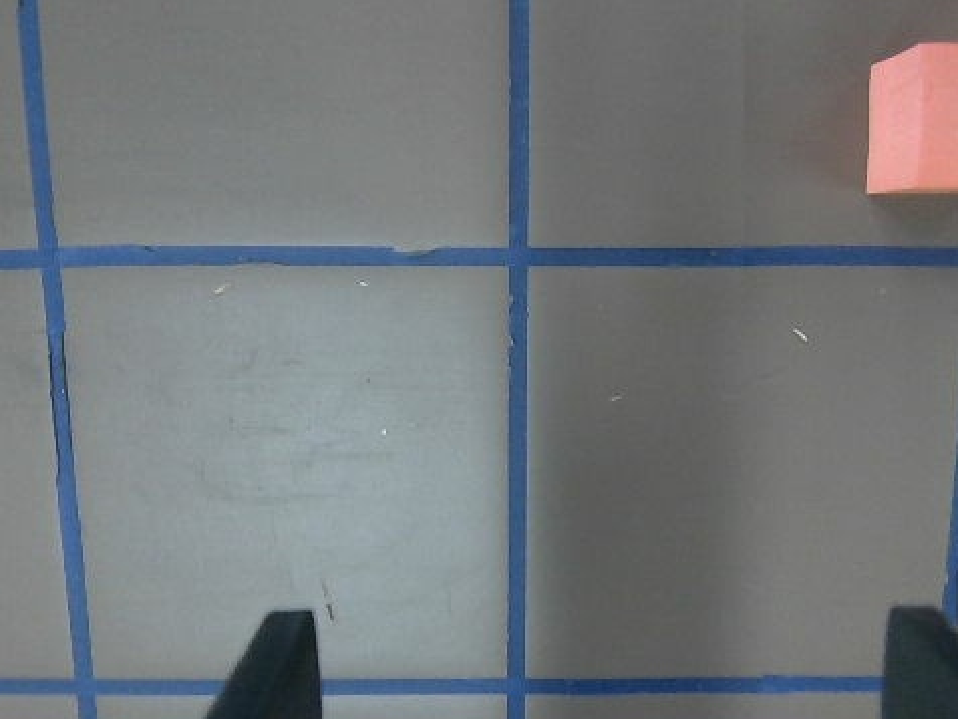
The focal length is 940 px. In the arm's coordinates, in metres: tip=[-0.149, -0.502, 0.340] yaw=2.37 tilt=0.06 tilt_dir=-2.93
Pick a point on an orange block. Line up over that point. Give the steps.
Orange block: pixel (954, 109)
Spot straight below the gripper: (547, 368)
Gap right in the image ≈ 0.182 m
Gap up in the image ≈ 0.121 m
Image right, in the arm's axes = (cos(yaw), sin(yaw)) = (cos(2.37), sin(2.37)) = (-0.717, 0.697)
Image up, in the arm's axes = (-sin(yaw), cos(yaw)) = (-0.697, -0.717)
Move = gap right × image right + gap up × image up = 0.182 × (-0.717, 0.697) + 0.121 × (-0.697, -0.717) = (-0.215, 0.040) m
Goal = tip + move = (-0.149, -0.502) + (-0.215, 0.040) = (-0.364, -0.462) m
Distance to move = √((-0.215)² + 0.040²) = 0.219 m
Lined up already (within 0.02 m)? 0.219 ≥ 0.02, so no
